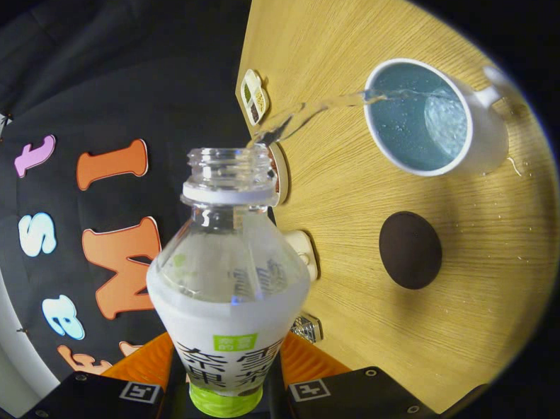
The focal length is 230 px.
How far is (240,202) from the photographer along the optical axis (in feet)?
0.242

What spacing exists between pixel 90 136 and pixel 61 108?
36.3 cm

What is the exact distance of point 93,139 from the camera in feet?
2.181

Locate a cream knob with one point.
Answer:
(301,249)

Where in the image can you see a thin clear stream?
[313,108]

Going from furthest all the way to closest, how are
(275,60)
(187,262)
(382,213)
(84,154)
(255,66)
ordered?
(84,154)
(255,66)
(275,60)
(382,213)
(187,262)

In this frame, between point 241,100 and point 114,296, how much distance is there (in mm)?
938

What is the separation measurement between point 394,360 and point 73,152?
1.212 m

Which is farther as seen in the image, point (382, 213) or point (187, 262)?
point (382, 213)

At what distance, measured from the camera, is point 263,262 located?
7.5 cm

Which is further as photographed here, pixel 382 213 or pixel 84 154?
pixel 84 154

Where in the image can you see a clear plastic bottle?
(226,278)

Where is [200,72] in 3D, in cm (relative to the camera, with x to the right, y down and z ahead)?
(-29.2, -69.9, 80.0)

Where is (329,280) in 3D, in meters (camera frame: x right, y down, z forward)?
(0.110, 0.165, 0.461)

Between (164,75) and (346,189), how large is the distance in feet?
3.143

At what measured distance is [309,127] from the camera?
0.413 meters

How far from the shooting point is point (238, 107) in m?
0.806

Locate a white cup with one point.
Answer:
[428, 119]

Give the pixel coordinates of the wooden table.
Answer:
[403, 362]

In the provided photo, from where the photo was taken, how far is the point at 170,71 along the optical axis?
77.4 centimetres

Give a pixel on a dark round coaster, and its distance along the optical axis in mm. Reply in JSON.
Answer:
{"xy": [410, 249], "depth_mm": 247}

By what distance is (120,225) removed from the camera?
0.641 meters

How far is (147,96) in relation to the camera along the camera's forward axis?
0.737 metres
